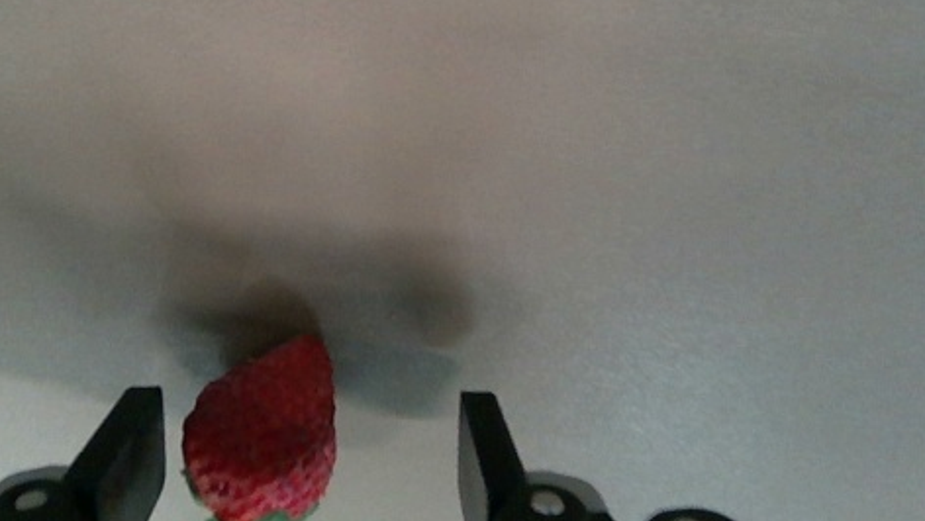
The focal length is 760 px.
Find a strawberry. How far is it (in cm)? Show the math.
Pixel: (257, 431)
Endpoints: (182, 438), (333, 428)
Size in the image = sqrt((333 - 182)^2 + (438 - 428)^2) = 151 px
Actual size ≈ 2.9 cm
Depth = focal length * actual size / size in the image = 760 * 2.9 / 151 = 14.6 cm
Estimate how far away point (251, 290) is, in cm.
15.0
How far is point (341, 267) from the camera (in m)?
0.145
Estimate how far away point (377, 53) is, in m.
0.118
